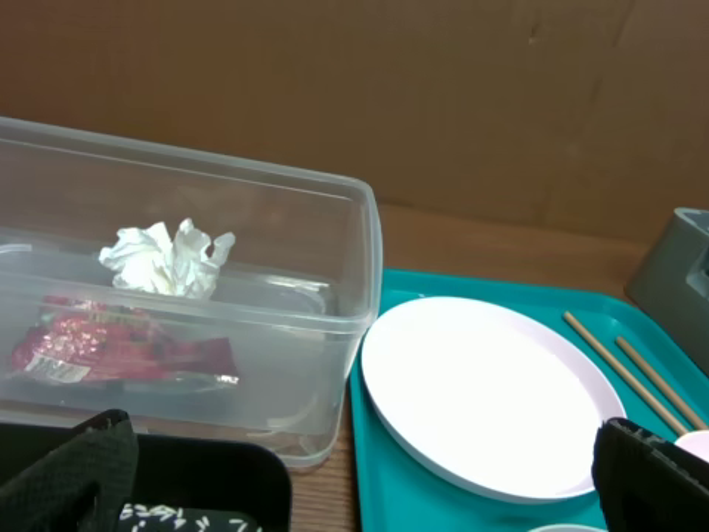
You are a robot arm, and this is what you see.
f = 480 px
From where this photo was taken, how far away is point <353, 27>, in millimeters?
It's about 519 mm away.
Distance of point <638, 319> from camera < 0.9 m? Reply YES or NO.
YES.
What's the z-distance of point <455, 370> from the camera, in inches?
Depth: 14.0 in.
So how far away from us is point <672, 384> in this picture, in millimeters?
The depth is 394 mm.
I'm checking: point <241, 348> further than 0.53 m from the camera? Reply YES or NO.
NO.
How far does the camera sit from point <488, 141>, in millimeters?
The camera is 585 mm from point <488, 141>.
